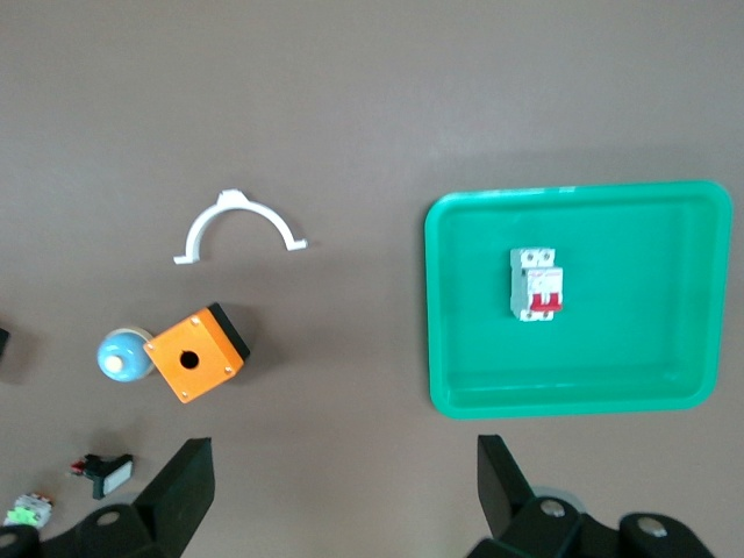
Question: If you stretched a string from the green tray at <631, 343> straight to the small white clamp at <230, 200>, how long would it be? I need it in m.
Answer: I get 0.497 m.

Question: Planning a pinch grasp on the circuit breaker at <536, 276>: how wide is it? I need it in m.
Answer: I'd put it at 0.055 m.

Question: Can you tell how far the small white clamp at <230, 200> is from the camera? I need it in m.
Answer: About 0.497 m from the camera.

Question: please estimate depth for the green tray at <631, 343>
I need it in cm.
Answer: The camera is 53.5 cm from the green tray at <631, 343>.

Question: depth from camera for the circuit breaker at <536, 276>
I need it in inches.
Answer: The camera is 18.1 in from the circuit breaker at <536, 276>.

